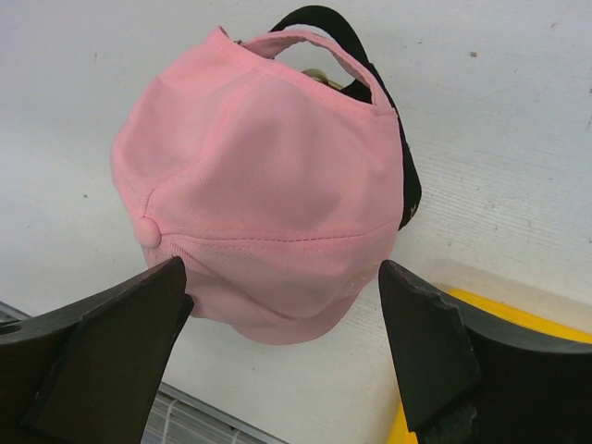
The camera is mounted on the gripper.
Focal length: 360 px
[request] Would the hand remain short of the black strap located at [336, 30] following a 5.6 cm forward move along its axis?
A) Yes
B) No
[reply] A) Yes
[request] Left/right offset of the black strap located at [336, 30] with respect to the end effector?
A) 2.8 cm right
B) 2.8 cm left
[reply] A) 2.8 cm right
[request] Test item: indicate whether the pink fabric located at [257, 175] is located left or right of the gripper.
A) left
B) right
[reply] A) left
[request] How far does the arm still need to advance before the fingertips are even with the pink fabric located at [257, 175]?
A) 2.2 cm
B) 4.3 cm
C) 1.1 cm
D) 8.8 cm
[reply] B) 4.3 cm
